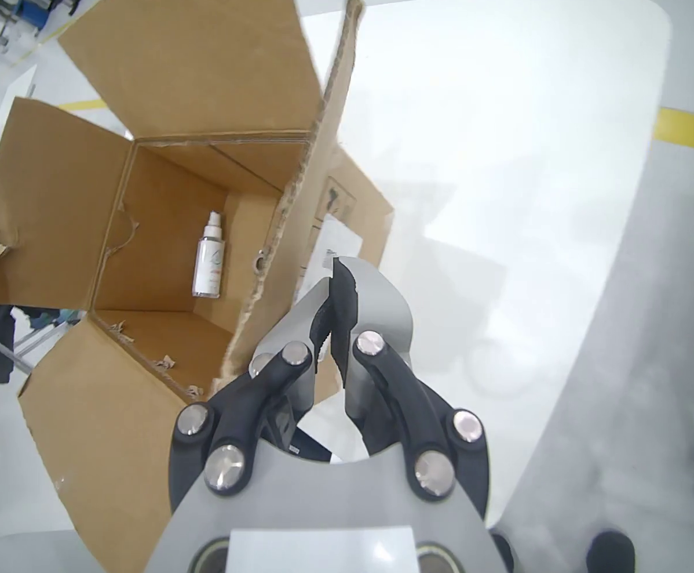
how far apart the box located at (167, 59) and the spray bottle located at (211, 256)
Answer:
0.27 m
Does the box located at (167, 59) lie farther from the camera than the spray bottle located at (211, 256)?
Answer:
nope
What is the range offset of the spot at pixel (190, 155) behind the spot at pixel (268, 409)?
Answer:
0.24 m
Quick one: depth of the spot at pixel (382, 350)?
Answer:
0.09 m
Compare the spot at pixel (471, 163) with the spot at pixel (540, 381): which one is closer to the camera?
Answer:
the spot at pixel (540, 381)
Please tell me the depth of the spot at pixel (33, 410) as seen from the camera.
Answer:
0.25 m
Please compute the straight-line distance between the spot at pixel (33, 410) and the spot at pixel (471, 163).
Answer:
0.53 m
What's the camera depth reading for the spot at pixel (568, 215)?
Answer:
0.26 m
